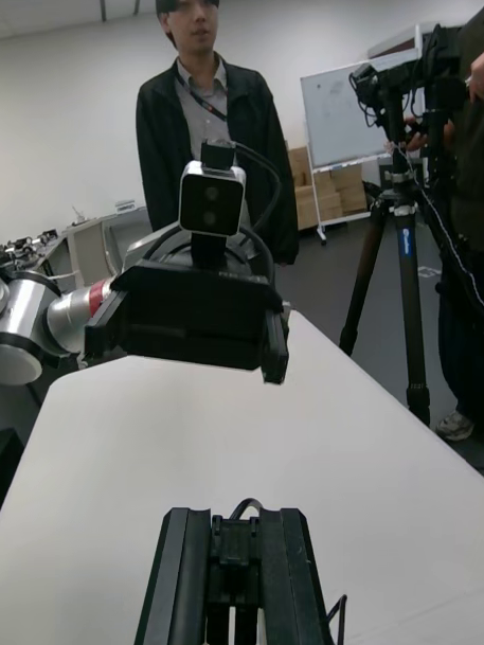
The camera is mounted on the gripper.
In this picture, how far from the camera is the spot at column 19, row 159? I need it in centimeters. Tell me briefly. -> Looking through the camera, the spot at column 19, row 159 is about 417.8 cm away.
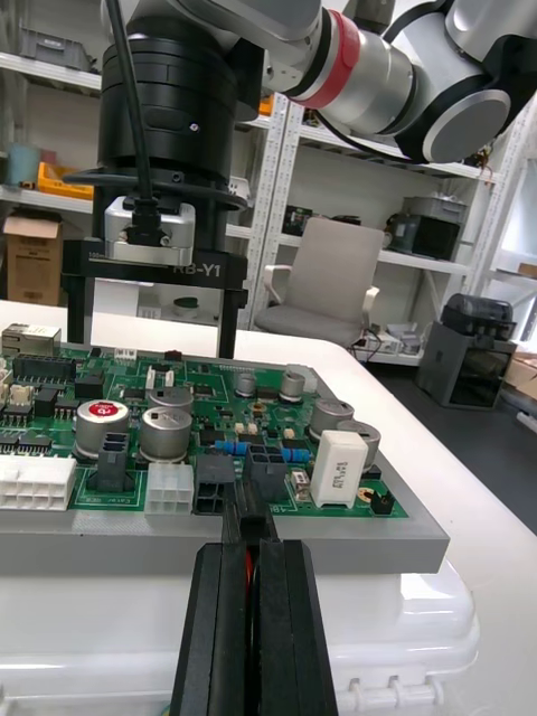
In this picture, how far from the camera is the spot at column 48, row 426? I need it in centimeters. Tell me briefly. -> Looking through the camera, the spot at column 48, row 426 is about 17.7 cm away.
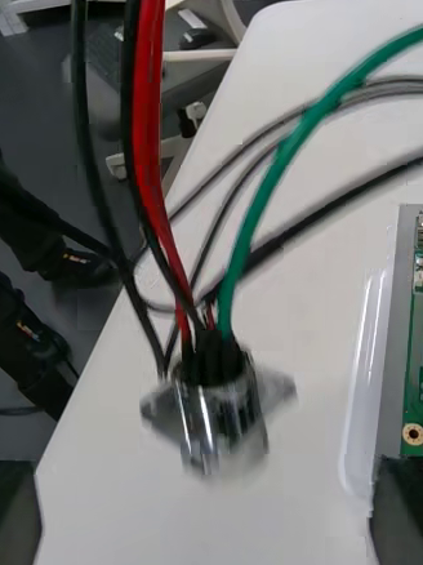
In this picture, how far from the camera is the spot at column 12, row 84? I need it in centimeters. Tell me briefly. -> Looking through the camera, the spot at column 12, row 84 is about 272.4 cm away.
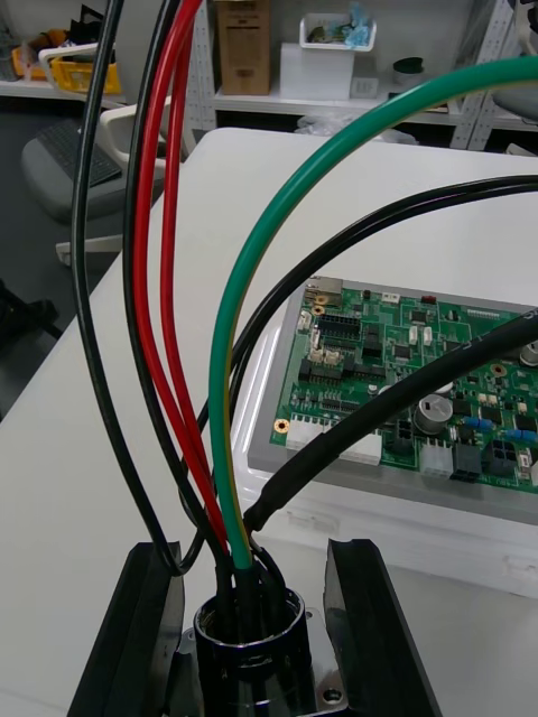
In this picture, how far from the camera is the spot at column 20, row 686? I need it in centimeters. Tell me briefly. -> Looking through the camera, the spot at column 20, row 686 is about 29.0 cm away.
